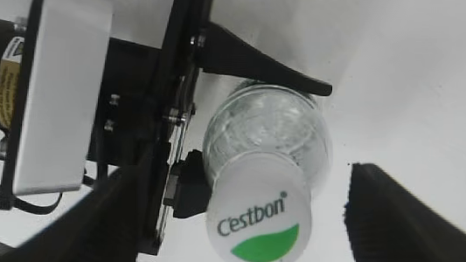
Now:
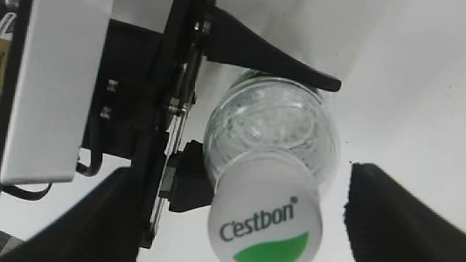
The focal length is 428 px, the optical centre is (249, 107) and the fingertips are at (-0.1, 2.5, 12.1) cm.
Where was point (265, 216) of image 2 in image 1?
[258, 211]
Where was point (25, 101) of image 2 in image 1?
[35, 116]
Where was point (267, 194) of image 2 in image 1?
[259, 190]
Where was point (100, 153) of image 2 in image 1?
[105, 164]
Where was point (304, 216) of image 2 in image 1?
[294, 209]
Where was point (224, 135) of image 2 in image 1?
[221, 140]
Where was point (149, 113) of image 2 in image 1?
[151, 125]
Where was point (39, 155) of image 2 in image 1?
[49, 165]
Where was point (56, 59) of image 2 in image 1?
[62, 77]
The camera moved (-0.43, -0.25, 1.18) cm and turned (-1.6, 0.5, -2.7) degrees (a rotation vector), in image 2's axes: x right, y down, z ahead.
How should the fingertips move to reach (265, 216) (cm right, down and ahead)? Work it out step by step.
Match in image 1: (258, 211)
Lens distortion: small
Without the rotation = (258, 211) rotated by (1.6, -0.5, 2.7) degrees = (250, 199)
Disparity in y = 199 - 216 = -17 px
Pixels from centre = 199 - 107 = 92 px
Depth = (focal length * move down - pixels from centre * move ahead) / disparity = (428 * (-0.25) - 92 * 1.18) / (-17) = (-107 - 108.56) / (-17) = -215.56 / (-17) = 12.7 cm
Right of the camera = (x - centre x) * depth / focal length = (265 - 249) * 12.7 / 428 = 0.5 cm
Down from the camera = (y - centre y) * depth / focal length = (216 - 107) * 12.7 / 428 = 3.2 cm
From the fingertips = (right, down, depth) - fingertips = (0.5, 3.2, 12.7) - (-0.1, 2.5, 12.1) = (0.6, 0.7, 0.6) cm
Between the fingers? yes
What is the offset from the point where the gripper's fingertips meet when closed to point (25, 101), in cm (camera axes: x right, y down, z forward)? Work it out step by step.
Match in image 1: (35, 116)
Lens distortion: small
Without the rotation = (35, 116) rotated by (1.6, -0.5, 2.7) degrees = (30, 94)
Disparity in y = 94 - 101 = -7 px, too small to triangulate
Depth by eye: about 14.3 cm
Right of the camera = (x - centre x) * depth / focal length = (25 - 249) * 14.3 / 428 = -7.5 cm
Down from the camera = (y - centre y) * depth / focal length = (101 - 107) * 14.3 / 428 = -0.2 cm
From the fingertips = (right, down, depth) - fingertips = (-7.5, -0.2, 14.3) - (-0.1, 2.5, 12.1) = (-7.4, -2.7, 2.2) cm
Between the fingers? no
